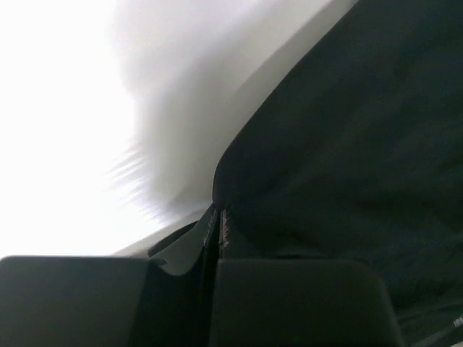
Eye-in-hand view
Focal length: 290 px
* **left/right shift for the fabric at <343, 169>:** right by 75 millimeters
